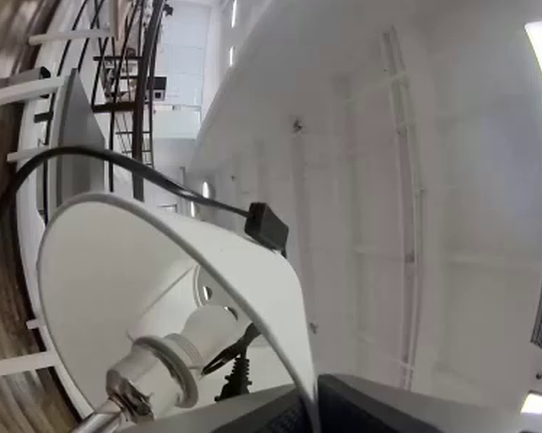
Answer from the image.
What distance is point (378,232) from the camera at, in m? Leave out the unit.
2.809
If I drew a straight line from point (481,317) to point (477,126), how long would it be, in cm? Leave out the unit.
195.2
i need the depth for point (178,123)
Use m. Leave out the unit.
7.453
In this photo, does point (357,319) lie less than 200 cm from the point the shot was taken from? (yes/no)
no
